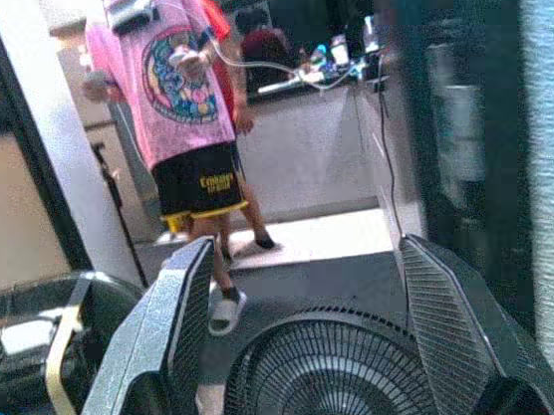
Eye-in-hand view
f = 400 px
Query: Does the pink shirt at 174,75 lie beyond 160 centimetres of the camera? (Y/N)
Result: N
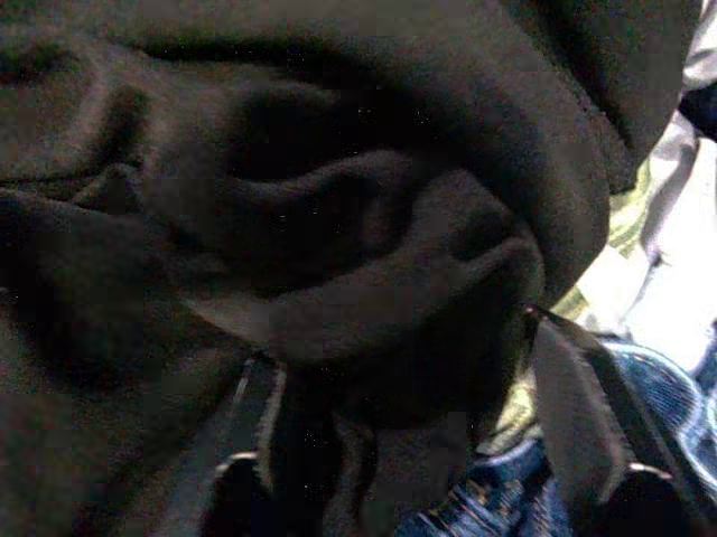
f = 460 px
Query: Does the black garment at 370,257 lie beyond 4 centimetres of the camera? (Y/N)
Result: Y
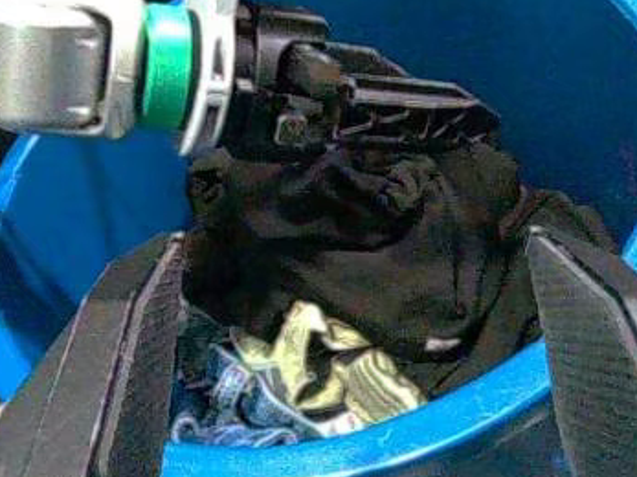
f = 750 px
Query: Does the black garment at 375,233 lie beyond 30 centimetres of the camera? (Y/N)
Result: Y
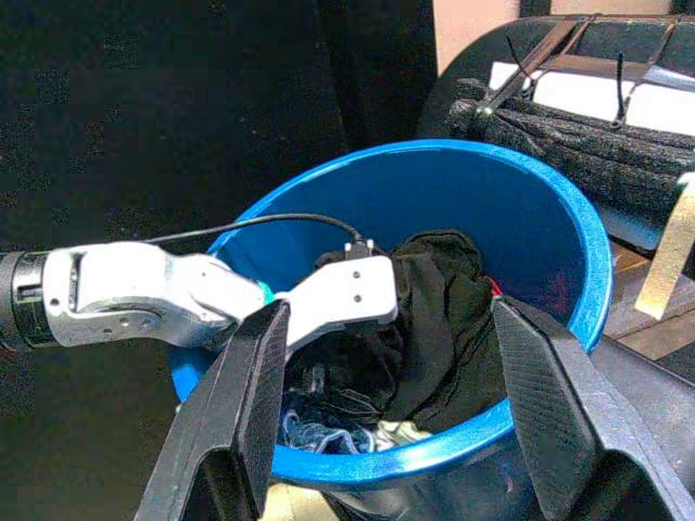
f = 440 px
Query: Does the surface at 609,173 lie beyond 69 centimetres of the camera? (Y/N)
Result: N
